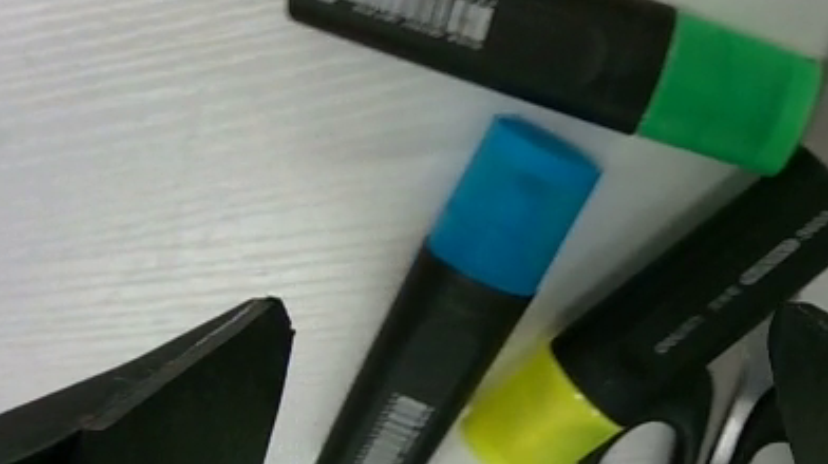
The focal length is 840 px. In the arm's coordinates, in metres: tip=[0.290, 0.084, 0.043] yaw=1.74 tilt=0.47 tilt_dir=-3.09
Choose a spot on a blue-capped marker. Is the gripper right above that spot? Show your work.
Blue-capped marker: pixel (524, 186)
Going straight down, the gripper lands at: (519, 250)
Gap right in the image ≈ 0.001 m
Gap up in the image ≈ 0.013 m
Image right, in the arm's axes = (cos(yaw), sin(yaw)) = (cos(1.74), sin(1.74)) = (-0.168, 0.986)
Image up, in the arm's axes = (-sin(yaw), cos(yaw)) = (-0.986, -0.168)
Move = gap right × image right + gap up × image up = 0.001 × (-0.168, 0.986) + 0.013 × (-0.986, -0.168) = (-0.013, -0.001) m
Goal = tip + move = (0.290, 0.084) + (-0.013, -0.001) = (0.277, 0.083) m
Distance to move = √((-0.013)² + (-0.001)²) = 0.013 m
Lined up (within 0.02 m)? 0.013 < 0.02, so yes
